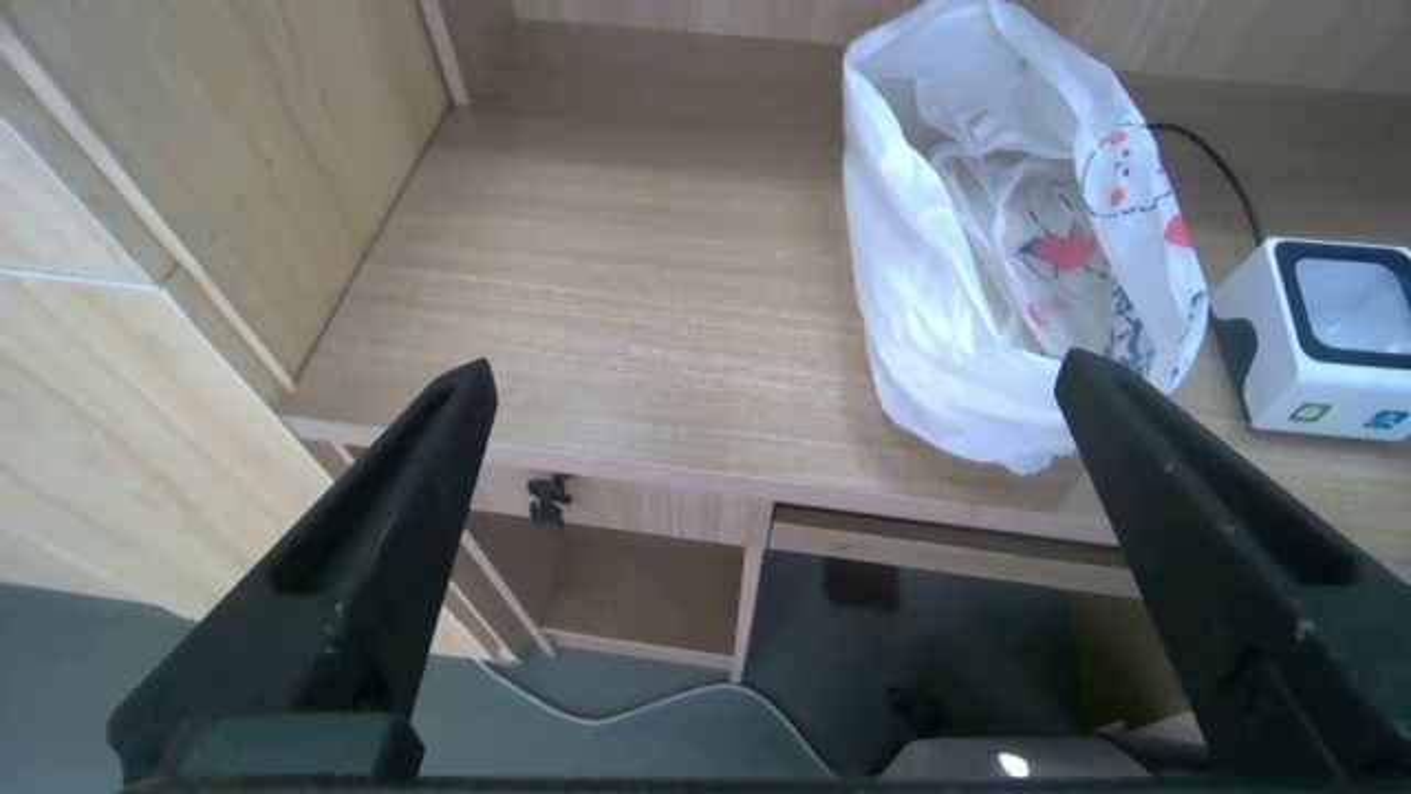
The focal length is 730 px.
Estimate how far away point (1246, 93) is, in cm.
64.5
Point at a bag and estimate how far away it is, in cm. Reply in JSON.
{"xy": [1015, 243], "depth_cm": 52.4}
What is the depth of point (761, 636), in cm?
105.8
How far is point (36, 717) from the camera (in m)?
1.00
